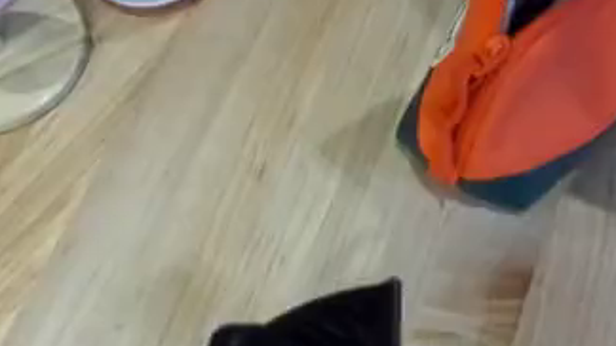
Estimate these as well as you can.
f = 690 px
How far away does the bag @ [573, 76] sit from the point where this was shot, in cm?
About 28.2 cm.
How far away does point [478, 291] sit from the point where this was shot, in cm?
About 31.4 cm.
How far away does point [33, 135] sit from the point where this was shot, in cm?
About 39.6 cm.
